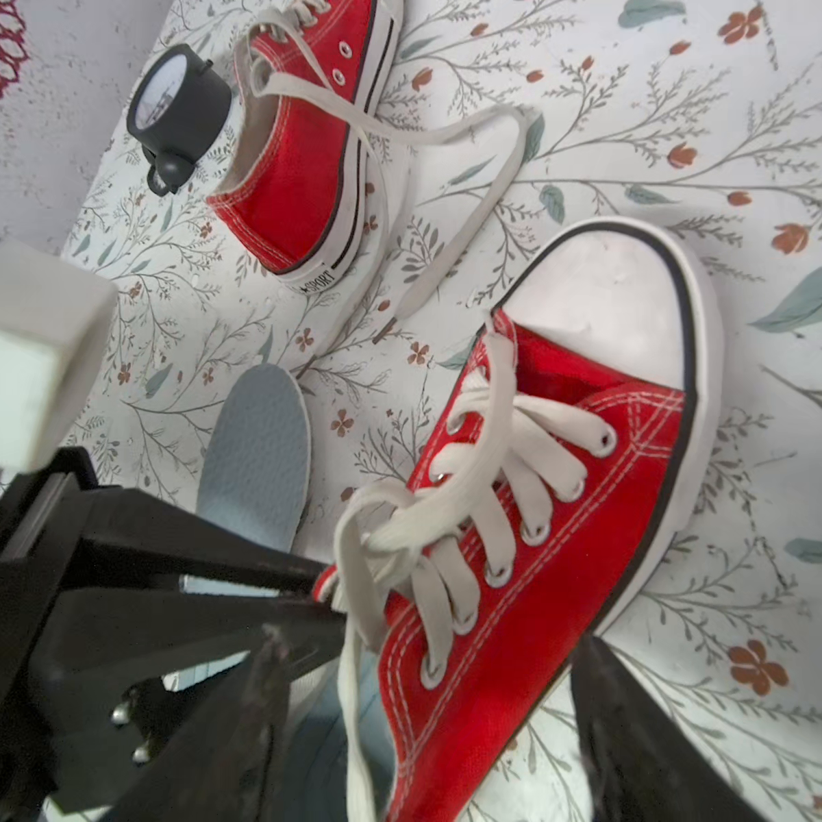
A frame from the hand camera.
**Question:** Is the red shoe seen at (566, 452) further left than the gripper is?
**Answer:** No.

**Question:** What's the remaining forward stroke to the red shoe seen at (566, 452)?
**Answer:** Roughly 5.9 centimeters.

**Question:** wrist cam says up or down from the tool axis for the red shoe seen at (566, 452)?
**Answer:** Up.

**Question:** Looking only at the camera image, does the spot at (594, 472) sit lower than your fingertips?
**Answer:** No.

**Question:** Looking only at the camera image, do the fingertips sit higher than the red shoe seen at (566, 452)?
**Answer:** No.

